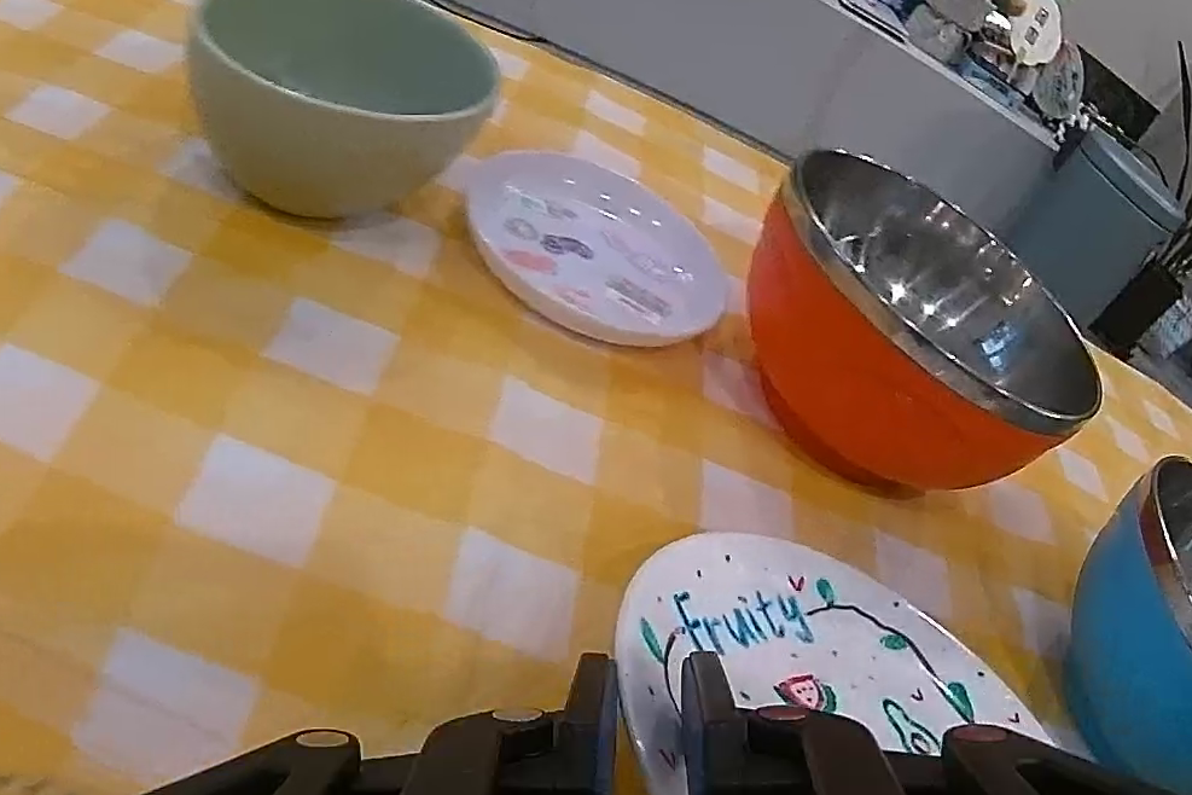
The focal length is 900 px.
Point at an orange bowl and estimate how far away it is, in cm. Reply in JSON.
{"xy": [913, 355], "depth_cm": 22.6}
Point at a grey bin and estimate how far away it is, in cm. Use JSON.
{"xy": [1088, 230], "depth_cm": 141.5}
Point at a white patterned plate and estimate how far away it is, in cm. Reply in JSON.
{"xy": [800, 627], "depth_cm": 19.1}
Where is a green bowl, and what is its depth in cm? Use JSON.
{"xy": [317, 115], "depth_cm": 19.8}
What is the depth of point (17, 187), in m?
0.197
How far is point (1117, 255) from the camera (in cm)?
141.6
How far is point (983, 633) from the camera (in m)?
0.271
